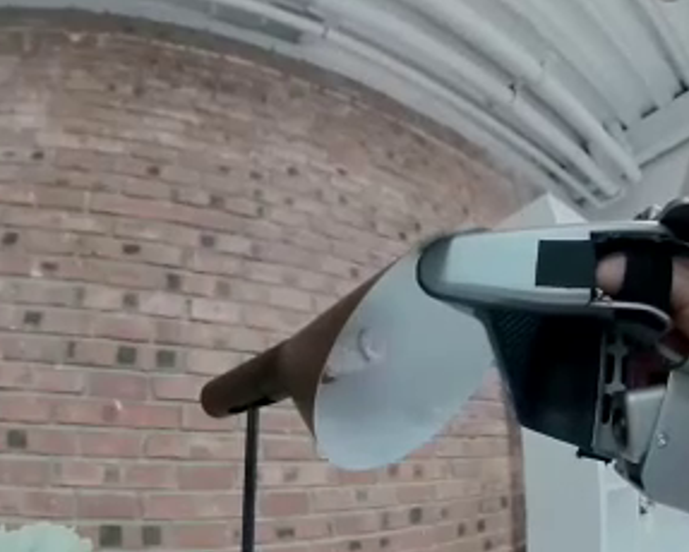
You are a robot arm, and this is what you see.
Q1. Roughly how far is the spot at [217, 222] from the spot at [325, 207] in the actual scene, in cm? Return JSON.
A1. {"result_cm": 33.0}

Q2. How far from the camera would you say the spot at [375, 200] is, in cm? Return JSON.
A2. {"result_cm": 122.3}

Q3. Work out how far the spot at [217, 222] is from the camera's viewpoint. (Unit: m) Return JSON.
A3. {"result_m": 0.881}

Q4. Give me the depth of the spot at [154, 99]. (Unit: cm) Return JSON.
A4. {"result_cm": 97.7}

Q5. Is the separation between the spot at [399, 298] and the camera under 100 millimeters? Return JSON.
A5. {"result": false}

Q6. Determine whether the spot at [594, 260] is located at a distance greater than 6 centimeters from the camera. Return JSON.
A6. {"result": true}

